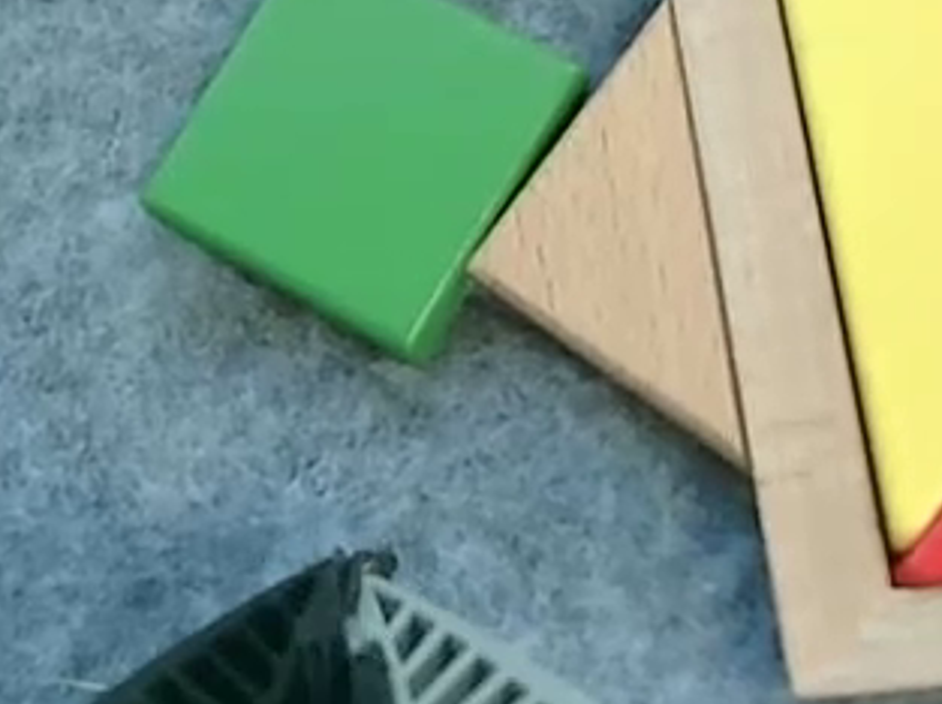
Suppose the green square and the plain wood triangle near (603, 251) trade spots. Would the green square then be the one farther left in the image?
Answer:
No
Suppose the green square got nudged directly away from the plain wood triangle. Would it move to the right or left in the image?
Answer:
Left
